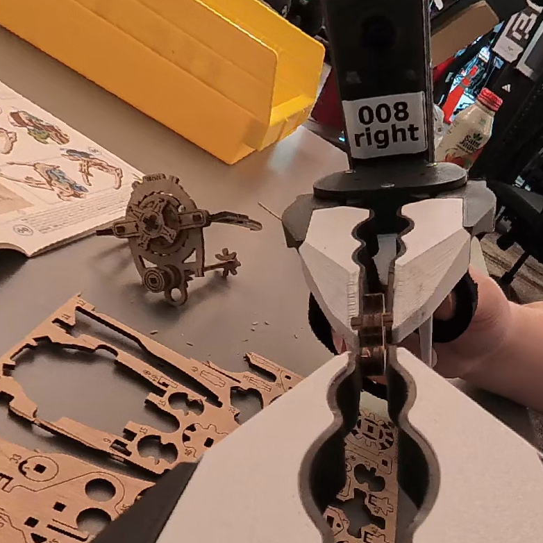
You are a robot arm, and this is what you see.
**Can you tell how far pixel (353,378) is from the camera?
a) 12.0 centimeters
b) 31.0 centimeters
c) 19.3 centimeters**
a) 12.0 centimeters

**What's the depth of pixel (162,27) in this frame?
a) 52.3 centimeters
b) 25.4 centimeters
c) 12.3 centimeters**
a) 52.3 centimeters

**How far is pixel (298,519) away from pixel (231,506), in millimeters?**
11 millimeters

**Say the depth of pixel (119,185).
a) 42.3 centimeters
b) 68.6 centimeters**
a) 42.3 centimeters

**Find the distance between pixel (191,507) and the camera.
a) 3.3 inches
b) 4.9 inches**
a) 3.3 inches

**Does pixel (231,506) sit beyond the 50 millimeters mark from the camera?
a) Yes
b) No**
a) Yes

